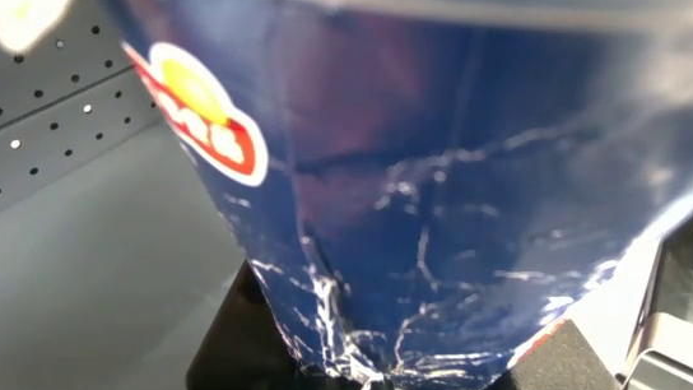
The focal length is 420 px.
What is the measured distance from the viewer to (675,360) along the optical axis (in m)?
0.39

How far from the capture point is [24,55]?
248 millimetres

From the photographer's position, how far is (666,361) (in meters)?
0.39

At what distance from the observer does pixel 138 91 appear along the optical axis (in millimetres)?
323
